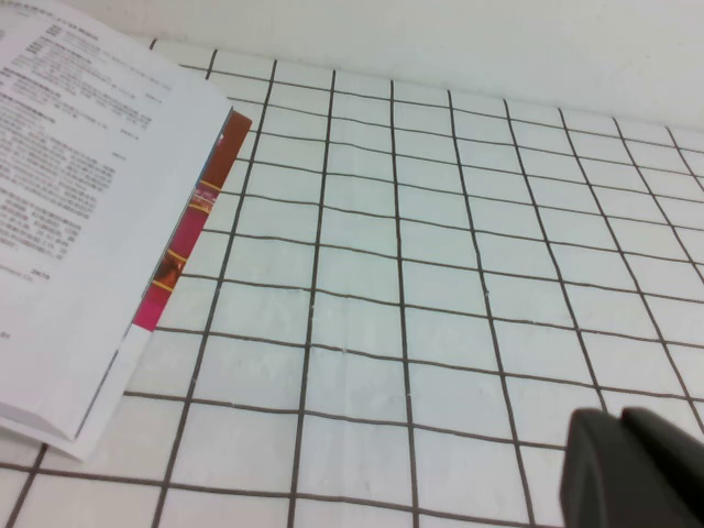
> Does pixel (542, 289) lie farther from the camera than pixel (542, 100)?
No.
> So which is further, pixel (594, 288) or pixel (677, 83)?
pixel (677, 83)
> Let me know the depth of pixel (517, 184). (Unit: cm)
46.8
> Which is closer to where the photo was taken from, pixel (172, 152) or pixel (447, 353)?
pixel (447, 353)
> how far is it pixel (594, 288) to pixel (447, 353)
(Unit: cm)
11.7
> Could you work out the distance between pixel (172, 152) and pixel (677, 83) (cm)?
41.6
